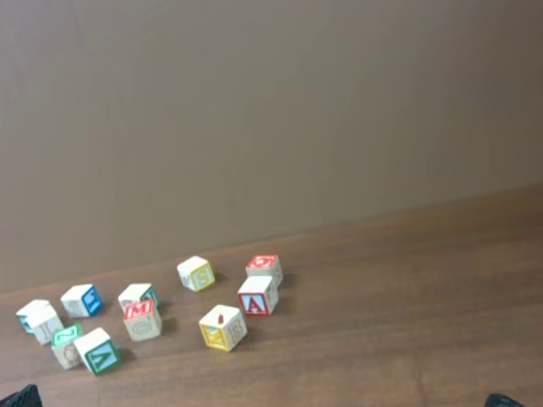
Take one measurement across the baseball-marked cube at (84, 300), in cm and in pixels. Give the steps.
Actual span ≈ 4.2 cm
Endpoints: (64, 308), (98, 295)
Span in pixels = √((98 - 64)² + (308 - 295)²) = 36 px
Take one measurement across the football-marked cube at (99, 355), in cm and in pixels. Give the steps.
Actual span ≈ 4.2 cm
Endpoints: (88, 333), (107, 370)
Span in pixels = √((107 - 88)² + (370 - 333)²) = 42 px
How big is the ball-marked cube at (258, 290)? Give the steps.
Actual span ≈ 4.0 cm
Endpoints: (258, 276), (258, 315)
Span in pixels = 315 - 276 = 39 px
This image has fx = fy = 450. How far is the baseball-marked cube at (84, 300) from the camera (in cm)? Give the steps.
Distance from the camera = focal length · actual span / span in pixels = 450 · 4.2 / 36 = 52.5 cm
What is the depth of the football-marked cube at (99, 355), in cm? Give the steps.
Distance from the camera = focal length · actual span / span in pixels = 450 · 4.2 / 42 = 45.0 cm
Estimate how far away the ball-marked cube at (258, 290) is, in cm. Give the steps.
Distance from the camera = focal length · actual span / span in pixels = 450 · 4.0 / 39 = 46.2 cm
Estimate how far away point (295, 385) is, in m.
0.37
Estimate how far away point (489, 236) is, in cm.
50.2
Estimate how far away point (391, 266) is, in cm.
49.4
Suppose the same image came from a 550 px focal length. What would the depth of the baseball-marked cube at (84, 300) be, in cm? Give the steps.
Distance from the camera = focal length · actual span / span in pixels = 550 · 4.2 / 36 = 64.2 cm
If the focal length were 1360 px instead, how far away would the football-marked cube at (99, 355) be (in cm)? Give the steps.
Distance from the camera = focal length · actual span / span in pixels = 1360 · 4.2 / 42 = 136.0 cm
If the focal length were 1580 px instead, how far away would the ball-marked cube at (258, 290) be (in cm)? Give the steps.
Distance from the camera = focal length · actual span / span in pixels = 1580 · 4.0 / 39 = 162.1 cm
